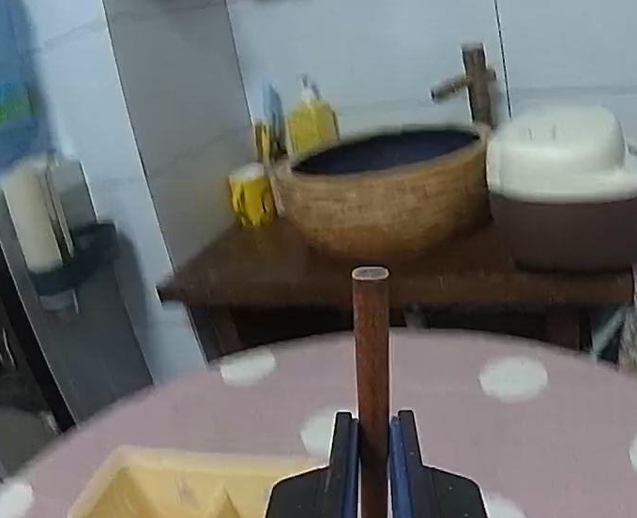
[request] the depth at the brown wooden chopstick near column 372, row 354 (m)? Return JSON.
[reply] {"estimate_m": 0.11}
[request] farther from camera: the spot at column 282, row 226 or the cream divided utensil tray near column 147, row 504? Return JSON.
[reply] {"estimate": "spot at column 282, row 226"}
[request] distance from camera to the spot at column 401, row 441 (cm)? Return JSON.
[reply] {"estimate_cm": 11}
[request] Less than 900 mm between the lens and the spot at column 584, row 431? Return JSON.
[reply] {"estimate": true}
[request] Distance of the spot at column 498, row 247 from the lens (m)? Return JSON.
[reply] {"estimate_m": 0.85}
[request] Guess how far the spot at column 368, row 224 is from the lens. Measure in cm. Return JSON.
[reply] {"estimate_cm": 85}
